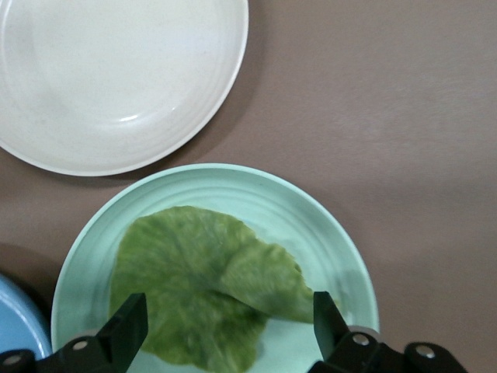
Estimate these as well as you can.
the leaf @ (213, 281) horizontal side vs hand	left
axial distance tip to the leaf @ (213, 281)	14 mm
